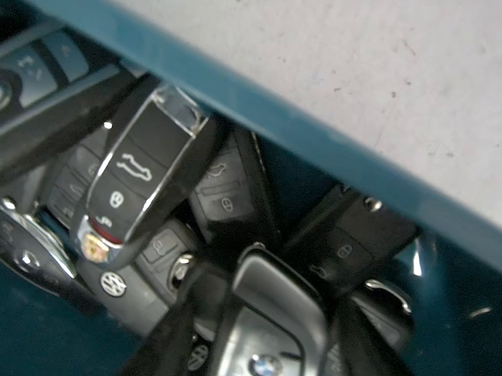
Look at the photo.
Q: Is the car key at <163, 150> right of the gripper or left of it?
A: left
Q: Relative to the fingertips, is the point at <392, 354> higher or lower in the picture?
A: lower
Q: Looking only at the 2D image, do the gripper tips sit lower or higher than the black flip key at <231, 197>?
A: lower
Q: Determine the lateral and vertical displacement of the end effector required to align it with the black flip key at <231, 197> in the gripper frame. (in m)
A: 0.013 meters left, then 0.035 meters up
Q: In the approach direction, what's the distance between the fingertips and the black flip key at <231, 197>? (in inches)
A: 0.7 inches
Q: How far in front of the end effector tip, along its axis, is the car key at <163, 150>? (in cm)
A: 0.9 centimeters
